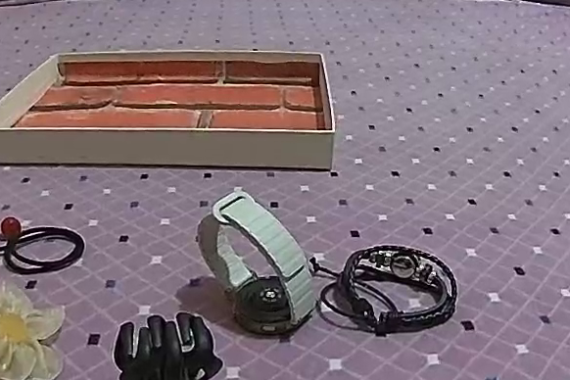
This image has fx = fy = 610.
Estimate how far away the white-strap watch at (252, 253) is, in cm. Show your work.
Actual size ≈ 8.2 cm
Edge pixels: (224, 198), (292, 329)
Apparent size = √((292 − 224)² + (329 − 198)²) = 148 px
Depth = focal length × actual size / apparent size = 610 × 8.2 / 148 = 33.8 cm
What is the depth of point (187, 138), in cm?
50.1
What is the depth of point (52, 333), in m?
0.309
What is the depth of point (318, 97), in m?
0.672
